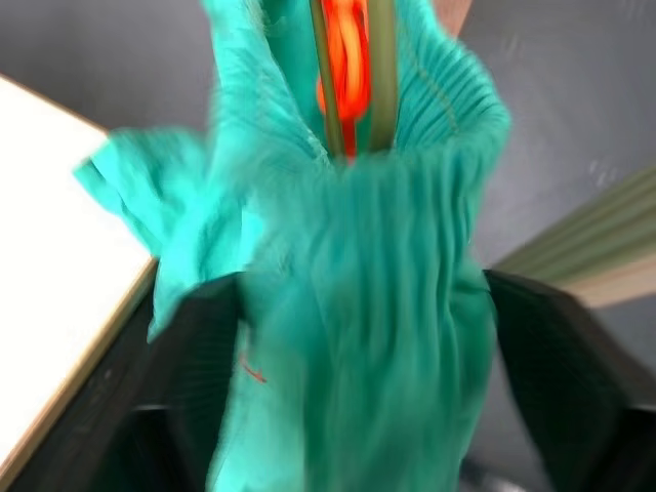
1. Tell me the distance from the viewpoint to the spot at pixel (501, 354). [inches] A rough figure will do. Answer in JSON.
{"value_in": 4}
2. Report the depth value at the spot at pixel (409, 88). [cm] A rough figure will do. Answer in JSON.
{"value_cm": 11}
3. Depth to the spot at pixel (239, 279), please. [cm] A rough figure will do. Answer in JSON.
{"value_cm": 9}
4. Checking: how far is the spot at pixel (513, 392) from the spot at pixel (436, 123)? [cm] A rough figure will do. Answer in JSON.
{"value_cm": 7}
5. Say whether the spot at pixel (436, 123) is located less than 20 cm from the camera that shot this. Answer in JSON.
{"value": true}
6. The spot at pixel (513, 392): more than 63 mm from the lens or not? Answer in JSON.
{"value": true}
